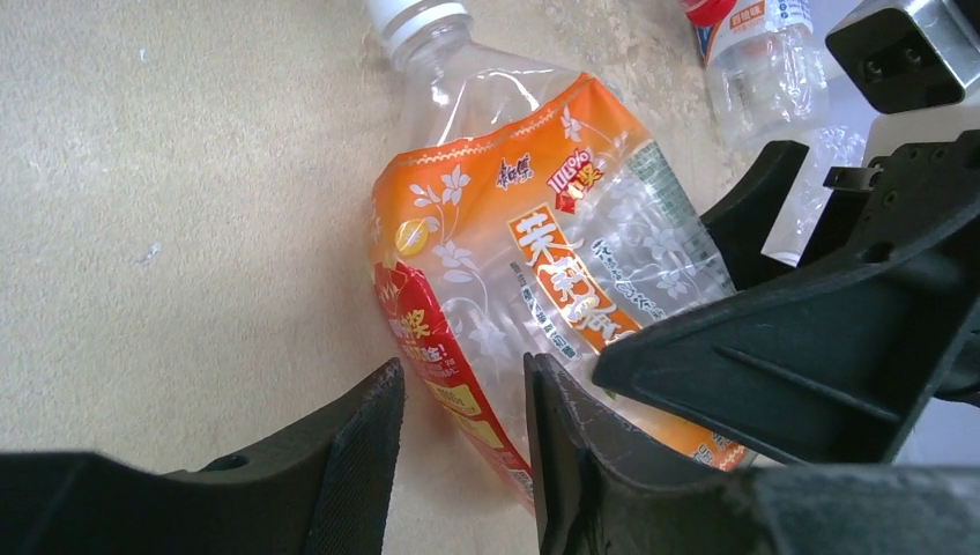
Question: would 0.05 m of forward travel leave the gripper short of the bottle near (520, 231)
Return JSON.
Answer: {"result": false}

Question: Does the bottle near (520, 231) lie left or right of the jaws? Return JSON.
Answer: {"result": "right"}

